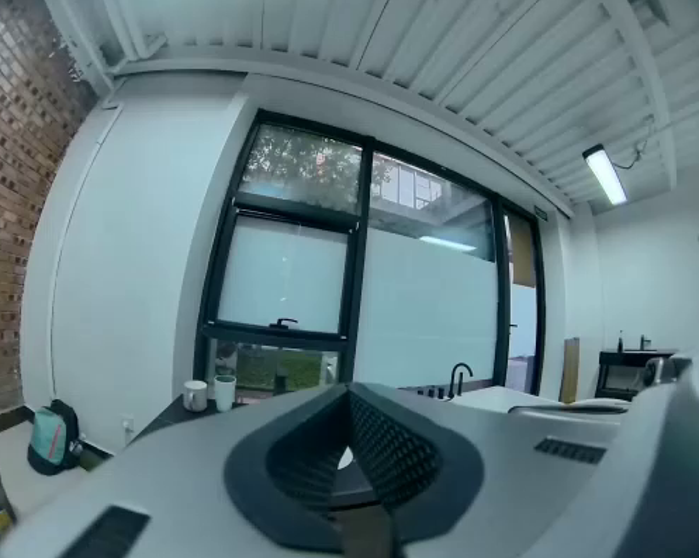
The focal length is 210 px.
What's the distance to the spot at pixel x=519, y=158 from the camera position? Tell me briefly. The spot at pixel x=519, y=158 is at a depth of 81 inches.
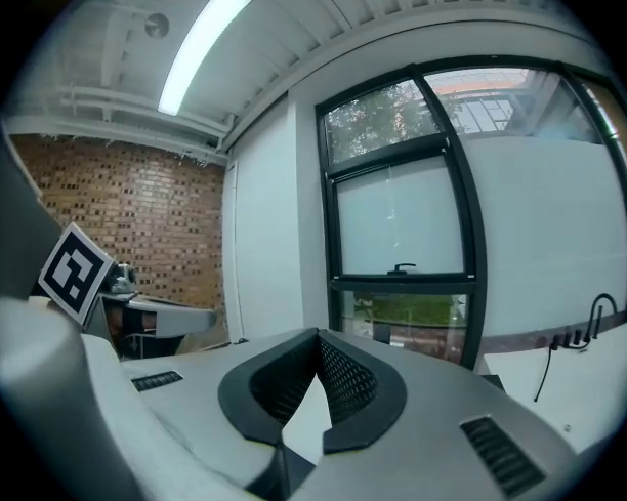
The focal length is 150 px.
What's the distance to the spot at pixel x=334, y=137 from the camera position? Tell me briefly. The spot at pixel x=334, y=137 is at a depth of 52 inches.
